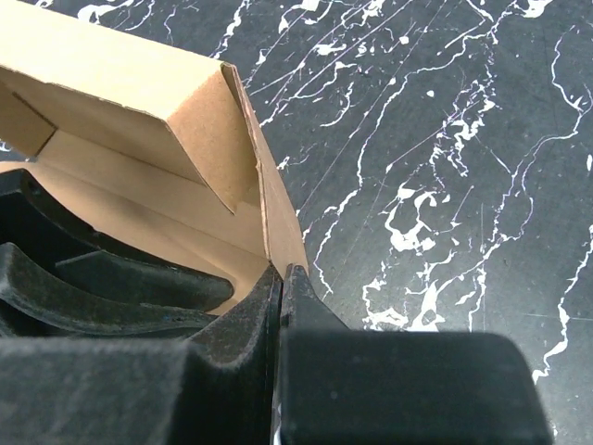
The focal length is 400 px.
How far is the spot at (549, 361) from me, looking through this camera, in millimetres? 199 millimetres
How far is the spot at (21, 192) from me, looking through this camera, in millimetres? 159 millimetres
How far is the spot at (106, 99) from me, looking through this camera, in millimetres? 118 millimetres
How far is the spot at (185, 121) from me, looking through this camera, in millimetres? 120 millimetres
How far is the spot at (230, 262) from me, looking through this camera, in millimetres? 246 millimetres
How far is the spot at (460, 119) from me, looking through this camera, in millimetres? 254 millimetres
